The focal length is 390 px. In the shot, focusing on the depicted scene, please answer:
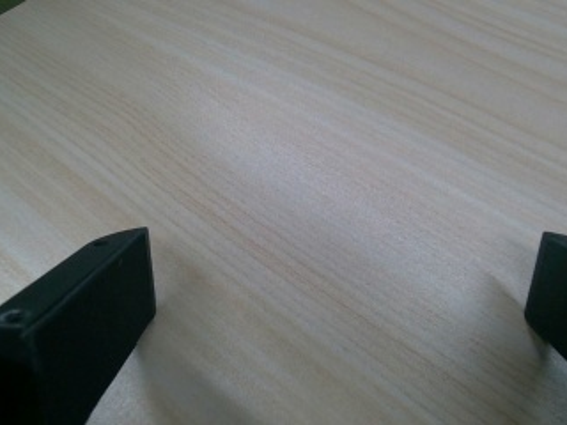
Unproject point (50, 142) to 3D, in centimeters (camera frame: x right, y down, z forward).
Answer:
(-7.4, -2.2, 12.5)

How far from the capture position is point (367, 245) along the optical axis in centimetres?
10.6

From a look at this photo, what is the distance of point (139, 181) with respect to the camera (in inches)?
4.62

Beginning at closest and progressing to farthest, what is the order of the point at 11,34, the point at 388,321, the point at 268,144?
the point at 388,321
the point at 268,144
the point at 11,34

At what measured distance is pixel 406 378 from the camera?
9.1cm

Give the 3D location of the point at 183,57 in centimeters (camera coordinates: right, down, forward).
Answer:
(-3.6, -5.6, 14.0)

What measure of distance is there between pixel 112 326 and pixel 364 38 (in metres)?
0.127

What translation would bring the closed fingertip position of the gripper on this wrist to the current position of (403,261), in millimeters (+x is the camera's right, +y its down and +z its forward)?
(19, 7, -8)

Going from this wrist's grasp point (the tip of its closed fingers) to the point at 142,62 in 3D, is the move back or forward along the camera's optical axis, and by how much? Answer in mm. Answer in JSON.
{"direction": "forward", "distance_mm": 28}

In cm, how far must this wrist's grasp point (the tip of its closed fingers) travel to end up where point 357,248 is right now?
1.0

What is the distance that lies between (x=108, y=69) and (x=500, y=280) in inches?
5.64

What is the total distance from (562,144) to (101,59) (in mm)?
159

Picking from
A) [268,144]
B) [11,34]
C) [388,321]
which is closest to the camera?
[388,321]

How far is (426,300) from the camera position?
9.9 centimetres

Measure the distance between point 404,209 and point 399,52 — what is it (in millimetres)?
64

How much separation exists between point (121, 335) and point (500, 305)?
0.090m

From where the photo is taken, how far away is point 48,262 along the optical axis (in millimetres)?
107

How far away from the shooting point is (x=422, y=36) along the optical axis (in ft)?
0.463

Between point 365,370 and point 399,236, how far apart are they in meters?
0.037

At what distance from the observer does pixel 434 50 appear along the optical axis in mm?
137

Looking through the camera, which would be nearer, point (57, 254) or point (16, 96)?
point (57, 254)

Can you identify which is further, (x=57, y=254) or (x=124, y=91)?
(x=124, y=91)

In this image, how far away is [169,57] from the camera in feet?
0.460

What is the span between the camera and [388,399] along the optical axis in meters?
0.089

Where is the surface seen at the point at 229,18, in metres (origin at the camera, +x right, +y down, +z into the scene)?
(-0.021, -0.075, 0.149)

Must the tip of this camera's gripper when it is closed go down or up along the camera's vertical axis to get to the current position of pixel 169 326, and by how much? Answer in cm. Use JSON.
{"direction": "down", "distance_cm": 2.2}
